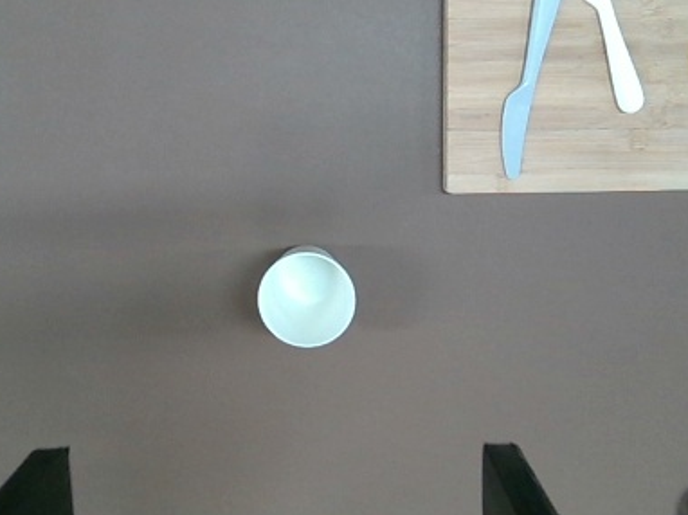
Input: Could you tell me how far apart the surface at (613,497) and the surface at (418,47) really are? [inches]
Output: ~18.3 inches
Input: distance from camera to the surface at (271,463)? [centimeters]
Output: ~66.7 centimeters
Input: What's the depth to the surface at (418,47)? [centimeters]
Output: ~59.1 centimeters
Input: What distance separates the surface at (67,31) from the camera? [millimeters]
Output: ~572 millimeters
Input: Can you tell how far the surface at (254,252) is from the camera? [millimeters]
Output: ~623 millimeters
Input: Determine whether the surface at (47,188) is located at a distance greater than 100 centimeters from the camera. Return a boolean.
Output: false
